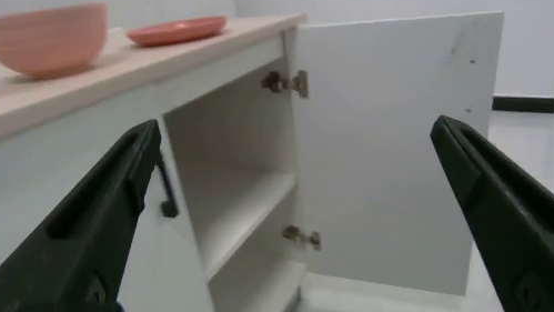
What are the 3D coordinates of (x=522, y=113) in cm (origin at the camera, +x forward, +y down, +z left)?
(180.6, -20.9, -121.4)

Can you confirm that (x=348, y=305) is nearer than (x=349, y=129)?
No

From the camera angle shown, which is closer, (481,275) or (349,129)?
(349,129)

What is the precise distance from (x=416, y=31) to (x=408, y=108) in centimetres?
14.4

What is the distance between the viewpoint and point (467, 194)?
109 mm

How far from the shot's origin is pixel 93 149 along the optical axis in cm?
40.2

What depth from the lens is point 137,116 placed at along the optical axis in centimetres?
44.8

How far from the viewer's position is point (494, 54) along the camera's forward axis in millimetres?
617

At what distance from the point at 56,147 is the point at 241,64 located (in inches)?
13.49

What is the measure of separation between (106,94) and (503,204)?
39.8 cm

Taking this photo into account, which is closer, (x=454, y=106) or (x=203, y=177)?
(x=454, y=106)

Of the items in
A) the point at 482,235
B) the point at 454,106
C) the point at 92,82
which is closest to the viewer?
the point at 482,235

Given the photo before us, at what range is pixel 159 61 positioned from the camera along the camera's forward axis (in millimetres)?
449

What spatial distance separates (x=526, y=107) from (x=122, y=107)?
6.338 ft

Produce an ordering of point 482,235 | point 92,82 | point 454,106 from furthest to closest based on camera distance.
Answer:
1. point 454,106
2. point 92,82
3. point 482,235

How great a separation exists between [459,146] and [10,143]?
1.193 feet

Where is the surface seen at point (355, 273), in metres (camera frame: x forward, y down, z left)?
(0.927, 0.298, -0.199)

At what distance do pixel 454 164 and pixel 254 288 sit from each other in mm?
897

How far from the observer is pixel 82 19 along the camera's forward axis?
0.42 metres

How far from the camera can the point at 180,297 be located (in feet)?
1.79

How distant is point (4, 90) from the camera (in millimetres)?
402

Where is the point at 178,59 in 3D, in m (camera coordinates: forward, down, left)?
(0.476, -0.126, 0.130)

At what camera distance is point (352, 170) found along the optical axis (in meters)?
0.81
